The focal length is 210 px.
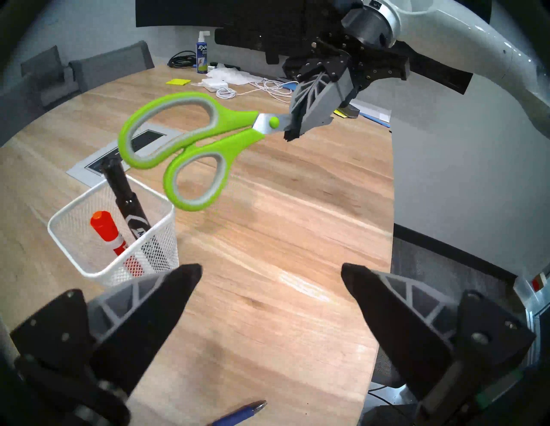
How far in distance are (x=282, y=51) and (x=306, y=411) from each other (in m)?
1.087

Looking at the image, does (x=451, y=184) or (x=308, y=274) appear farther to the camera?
(x=451, y=184)

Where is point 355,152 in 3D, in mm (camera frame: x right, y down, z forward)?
(223, -162, 558)

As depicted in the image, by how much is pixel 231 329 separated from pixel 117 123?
59.4 cm

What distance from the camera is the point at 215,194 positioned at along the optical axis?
0.150 meters

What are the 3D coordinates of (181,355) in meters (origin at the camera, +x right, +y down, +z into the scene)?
(-0.097, 0.150, 0.195)

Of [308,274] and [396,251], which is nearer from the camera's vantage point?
[308,274]

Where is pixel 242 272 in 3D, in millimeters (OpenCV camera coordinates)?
(-42, 80, 272)

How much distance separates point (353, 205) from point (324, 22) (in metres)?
0.301

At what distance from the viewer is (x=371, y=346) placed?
0.227 meters

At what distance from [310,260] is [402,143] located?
40.49 inches

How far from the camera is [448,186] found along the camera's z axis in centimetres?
105.6

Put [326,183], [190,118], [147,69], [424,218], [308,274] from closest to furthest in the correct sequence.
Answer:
1. [308,274]
2. [326,183]
3. [190,118]
4. [147,69]
5. [424,218]

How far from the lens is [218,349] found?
0.678 ft

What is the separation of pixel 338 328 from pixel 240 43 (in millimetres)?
1101

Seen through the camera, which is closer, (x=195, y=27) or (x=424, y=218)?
(x=195, y=27)

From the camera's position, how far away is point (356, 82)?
0.212m

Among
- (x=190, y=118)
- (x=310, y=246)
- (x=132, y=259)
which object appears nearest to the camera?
(x=132, y=259)

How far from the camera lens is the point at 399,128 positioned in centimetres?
97.1

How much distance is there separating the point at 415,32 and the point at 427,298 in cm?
31.6

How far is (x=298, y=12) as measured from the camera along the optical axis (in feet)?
2.314

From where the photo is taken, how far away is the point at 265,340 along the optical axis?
0.723 feet

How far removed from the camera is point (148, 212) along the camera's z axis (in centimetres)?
22.0
